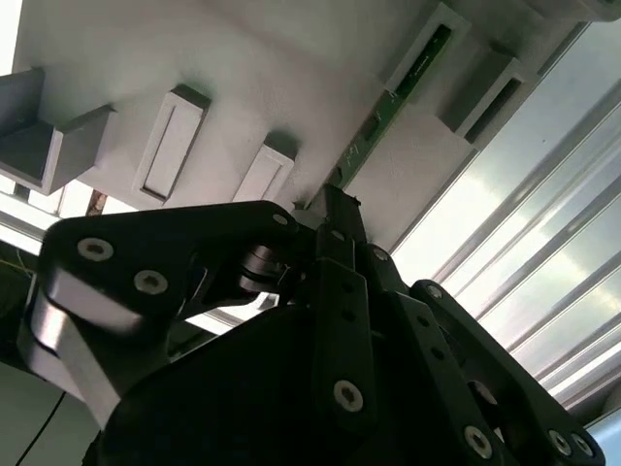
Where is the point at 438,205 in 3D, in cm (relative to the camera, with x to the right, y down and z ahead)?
(7.1, -1.4, 21.0)

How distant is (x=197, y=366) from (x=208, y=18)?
5.95 inches

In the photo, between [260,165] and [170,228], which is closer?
[170,228]

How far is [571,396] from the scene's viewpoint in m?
0.289

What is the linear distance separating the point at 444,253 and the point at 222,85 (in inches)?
6.04

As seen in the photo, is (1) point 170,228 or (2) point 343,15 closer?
(1) point 170,228

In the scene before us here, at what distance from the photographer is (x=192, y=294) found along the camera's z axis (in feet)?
0.319

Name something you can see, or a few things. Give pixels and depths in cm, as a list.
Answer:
- raised slotted holder (433, 47): 14.7 cm
- ram stick (374, 123): 17.2 cm

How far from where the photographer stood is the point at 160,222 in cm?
9.1

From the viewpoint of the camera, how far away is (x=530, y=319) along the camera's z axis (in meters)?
0.250

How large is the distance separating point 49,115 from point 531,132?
0.782 ft

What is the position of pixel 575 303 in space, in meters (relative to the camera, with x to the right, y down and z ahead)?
(0.170, 0.047, 0.242)

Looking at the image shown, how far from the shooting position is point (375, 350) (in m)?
0.091

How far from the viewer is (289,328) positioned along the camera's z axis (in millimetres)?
83

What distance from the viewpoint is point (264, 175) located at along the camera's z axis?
0.188 m

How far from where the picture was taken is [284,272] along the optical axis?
0.382ft

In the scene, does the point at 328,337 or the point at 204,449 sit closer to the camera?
the point at 204,449
